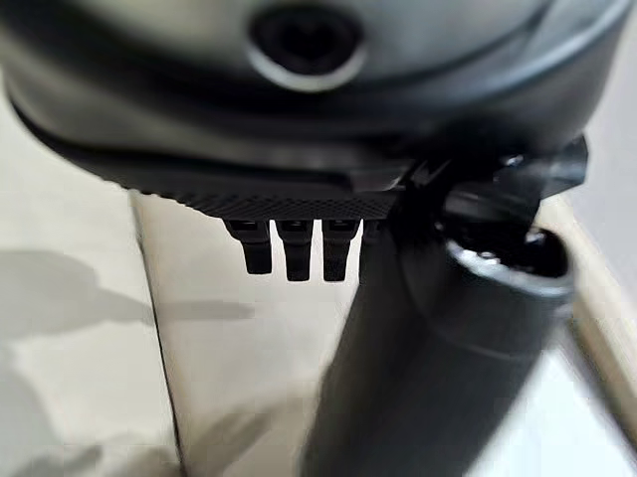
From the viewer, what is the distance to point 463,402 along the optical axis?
8.0 cm

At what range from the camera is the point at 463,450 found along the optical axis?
0.090 m

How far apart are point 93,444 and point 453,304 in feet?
0.785

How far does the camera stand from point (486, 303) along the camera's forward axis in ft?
0.215

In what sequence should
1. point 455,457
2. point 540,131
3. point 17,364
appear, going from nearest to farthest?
point 540,131
point 455,457
point 17,364

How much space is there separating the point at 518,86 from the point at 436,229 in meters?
0.031

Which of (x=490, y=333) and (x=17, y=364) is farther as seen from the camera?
(x=17, y=364)

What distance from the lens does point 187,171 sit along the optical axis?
0.061 metres

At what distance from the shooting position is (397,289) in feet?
0.266

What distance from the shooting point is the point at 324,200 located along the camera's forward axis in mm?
72

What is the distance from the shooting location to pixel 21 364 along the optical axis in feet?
0.628

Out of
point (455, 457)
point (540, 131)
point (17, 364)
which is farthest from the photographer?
point (17, 364)

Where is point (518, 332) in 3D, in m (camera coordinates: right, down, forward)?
(0.041, 0.018, 0.066)

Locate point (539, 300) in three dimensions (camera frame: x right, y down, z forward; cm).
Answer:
(4.3, 1.1, 6.3)

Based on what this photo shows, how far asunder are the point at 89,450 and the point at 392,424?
20.6cm

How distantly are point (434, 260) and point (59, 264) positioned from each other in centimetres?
30.4

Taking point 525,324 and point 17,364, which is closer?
point 525,324

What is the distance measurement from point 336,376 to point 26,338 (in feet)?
0.764

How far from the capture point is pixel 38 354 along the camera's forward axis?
0.665ft

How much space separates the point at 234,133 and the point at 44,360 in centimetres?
25.1

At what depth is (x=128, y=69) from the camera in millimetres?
51

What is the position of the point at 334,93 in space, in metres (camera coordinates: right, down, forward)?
(0.000, -0.027, 0.051)

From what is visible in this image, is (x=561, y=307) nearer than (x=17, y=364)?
Yes
